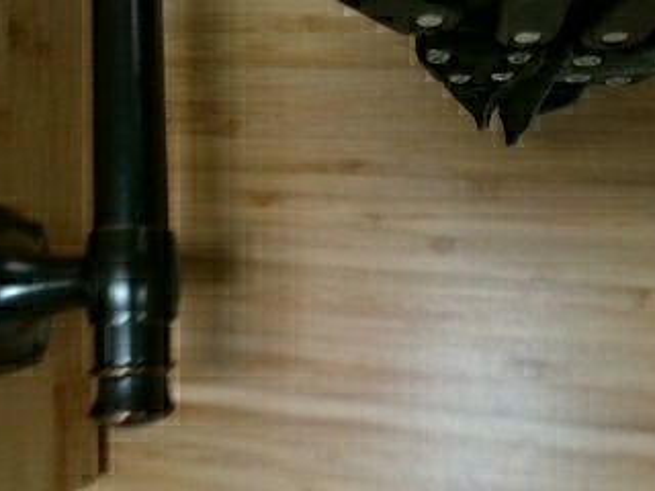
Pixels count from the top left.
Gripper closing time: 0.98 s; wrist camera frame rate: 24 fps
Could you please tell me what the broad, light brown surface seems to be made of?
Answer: Wood or bamboo
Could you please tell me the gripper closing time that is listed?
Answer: 0.98 s
Camera-to-spot at [477, 299] range (m)? Leave out the unit.
Answer: 0.243
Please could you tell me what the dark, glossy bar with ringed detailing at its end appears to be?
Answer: A handle
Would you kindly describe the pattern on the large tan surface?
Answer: It has streaky horizontal grain with a few small darker spots.
More than 0.3 m between the camera and the handle near [127, 152]? Write 1 for yes and 0 for no.
Answer: 0
